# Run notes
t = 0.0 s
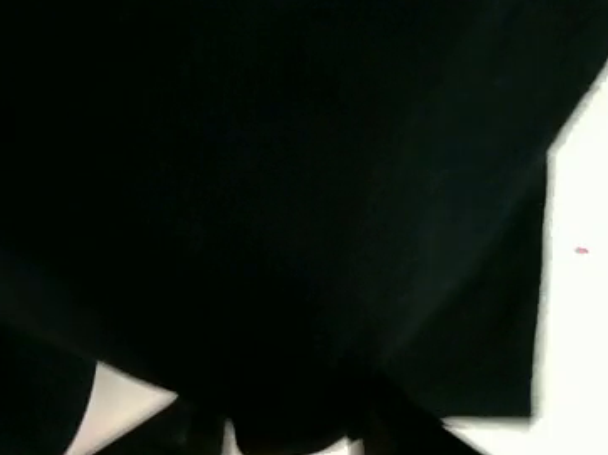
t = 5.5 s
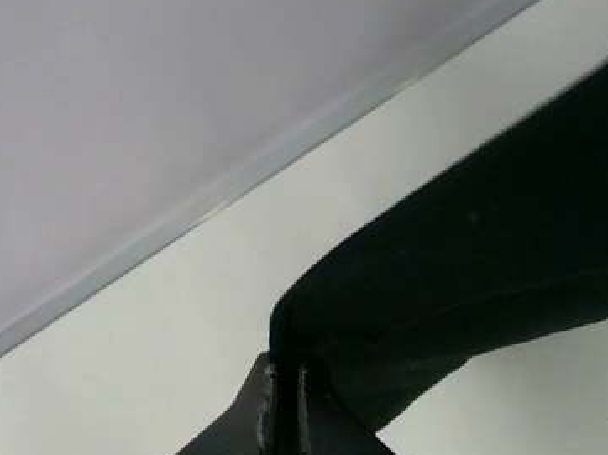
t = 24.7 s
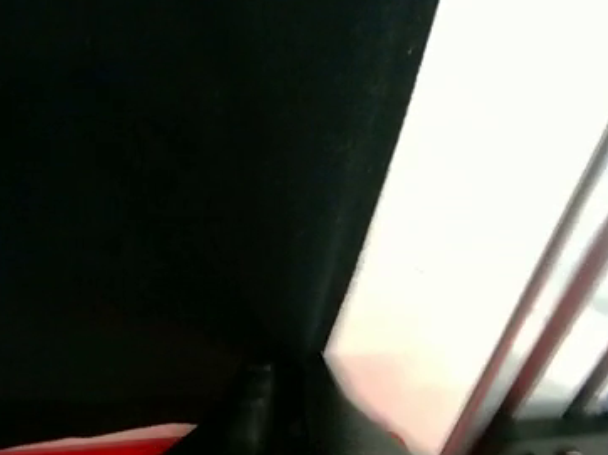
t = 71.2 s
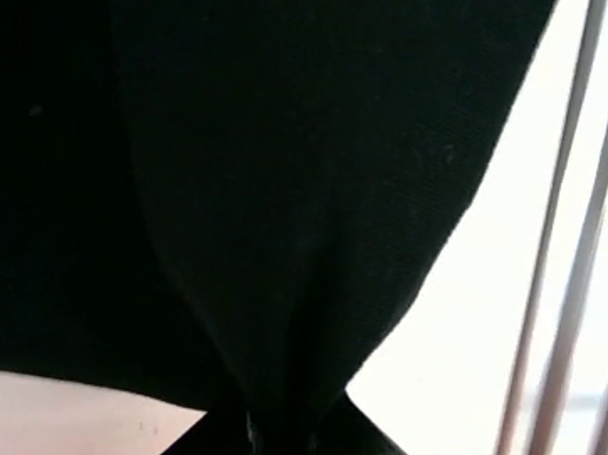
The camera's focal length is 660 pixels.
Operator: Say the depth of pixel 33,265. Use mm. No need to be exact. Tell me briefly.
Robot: Pixel 33,265 appears at a camera distance of 172 mm.
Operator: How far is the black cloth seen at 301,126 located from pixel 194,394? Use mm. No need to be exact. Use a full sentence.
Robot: The 3D distance between the black cloth seen at 301,126 and pixel 194,394 comes to 88 mm.
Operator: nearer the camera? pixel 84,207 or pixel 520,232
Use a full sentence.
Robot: Of pixel 84,207 and pixel 520,232, the camera is closer to pixel 84,207.
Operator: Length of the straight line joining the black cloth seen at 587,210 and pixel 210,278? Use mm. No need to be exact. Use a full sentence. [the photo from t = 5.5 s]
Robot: A string stretched from the black cloth seen at 587,210 to pixel 210,278 would measure 494 mm.
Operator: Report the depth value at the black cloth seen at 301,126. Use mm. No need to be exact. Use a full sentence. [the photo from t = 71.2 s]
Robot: From the lens, the black cloth seen at 301,126 is about 161 mm away.
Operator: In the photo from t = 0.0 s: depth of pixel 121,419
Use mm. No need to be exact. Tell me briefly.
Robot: Pixel 121,419 appears at a camera distance of 175 mm.
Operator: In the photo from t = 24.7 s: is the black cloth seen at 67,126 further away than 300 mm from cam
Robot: No.
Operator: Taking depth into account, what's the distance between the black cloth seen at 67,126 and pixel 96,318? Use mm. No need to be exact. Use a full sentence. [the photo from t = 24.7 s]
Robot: distance from the black cloth seen at 67,126 to pixel 96,318 is roughly 52 mm
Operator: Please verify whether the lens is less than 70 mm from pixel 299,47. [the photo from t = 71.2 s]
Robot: No.
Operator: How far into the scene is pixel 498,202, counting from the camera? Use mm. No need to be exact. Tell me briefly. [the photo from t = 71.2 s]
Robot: The picture puts pixel 498,202 at a depth of 205 mm.
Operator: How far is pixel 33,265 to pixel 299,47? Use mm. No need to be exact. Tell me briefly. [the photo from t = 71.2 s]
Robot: Between pixel 33,265 and pixel 299,47, the distance is 89 mm.
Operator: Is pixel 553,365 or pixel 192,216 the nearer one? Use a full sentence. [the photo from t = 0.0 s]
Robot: Comparing pixel 553,365 and pixel 192,216, the smaller distance from the camera belongs to pixel 192,216.
